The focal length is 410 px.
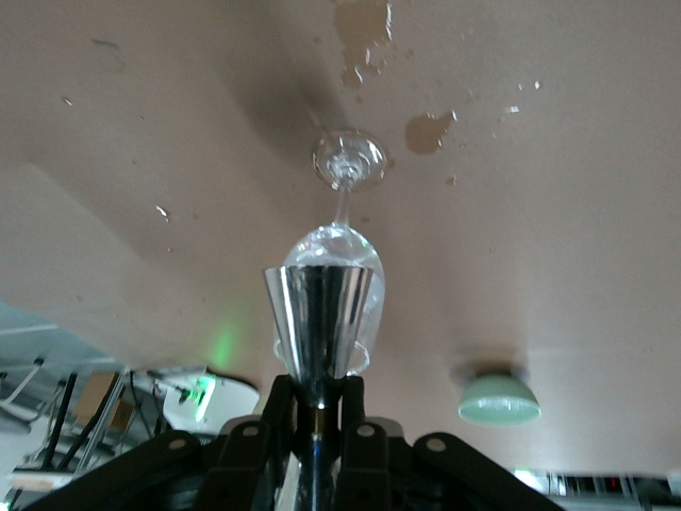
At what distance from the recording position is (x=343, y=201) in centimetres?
42.3

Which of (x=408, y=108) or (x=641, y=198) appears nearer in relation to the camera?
(x=408, y=108)

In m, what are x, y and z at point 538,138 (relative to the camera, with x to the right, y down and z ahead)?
(0.163, -0.101, 0.343)

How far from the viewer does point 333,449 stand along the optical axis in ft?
0.478

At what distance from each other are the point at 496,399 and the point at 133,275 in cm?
58.2

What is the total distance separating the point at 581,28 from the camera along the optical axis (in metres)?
0.274

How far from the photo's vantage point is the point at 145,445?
0.108 m

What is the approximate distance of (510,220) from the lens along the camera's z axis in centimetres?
42.1

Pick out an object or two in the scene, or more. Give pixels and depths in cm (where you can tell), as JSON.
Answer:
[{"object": "glass", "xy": [344, 171]}, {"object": "cup", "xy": [319, 316], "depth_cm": 14.4}]

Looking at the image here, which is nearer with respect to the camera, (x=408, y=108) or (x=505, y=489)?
(x=505, y=489)

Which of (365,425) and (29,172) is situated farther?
(29,172)

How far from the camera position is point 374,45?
0.298 metres

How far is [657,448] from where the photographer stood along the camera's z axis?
36.51 inches

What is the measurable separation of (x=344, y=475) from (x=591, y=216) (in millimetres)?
406

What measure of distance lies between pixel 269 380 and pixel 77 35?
0.677 m

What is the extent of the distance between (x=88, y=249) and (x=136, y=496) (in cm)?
53.3

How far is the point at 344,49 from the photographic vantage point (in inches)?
11.89

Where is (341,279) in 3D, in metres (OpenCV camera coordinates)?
(-0.001, 0.007, 0.144)
